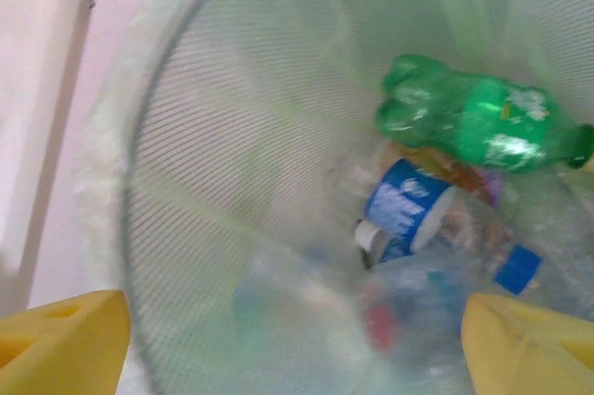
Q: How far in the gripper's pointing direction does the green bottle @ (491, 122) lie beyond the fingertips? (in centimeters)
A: Looks like 17.0 centimeters.
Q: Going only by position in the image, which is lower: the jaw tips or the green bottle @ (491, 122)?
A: In the image, the jaw tips appear lower than the green bottle @ (491, 122).
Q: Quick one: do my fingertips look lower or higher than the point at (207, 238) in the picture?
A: In the picture, the fingertips appear lower than the point at (207, 238).
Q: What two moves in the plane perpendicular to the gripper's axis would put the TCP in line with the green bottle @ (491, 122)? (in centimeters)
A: Go 11.7 centimeters right and 2.1 centimeters down.
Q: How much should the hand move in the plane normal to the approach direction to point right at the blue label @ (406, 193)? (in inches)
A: It's 3.1 inches right and 3.2 inches down.
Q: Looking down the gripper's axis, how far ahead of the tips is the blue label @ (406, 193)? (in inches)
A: Looks like 7.4 inches.
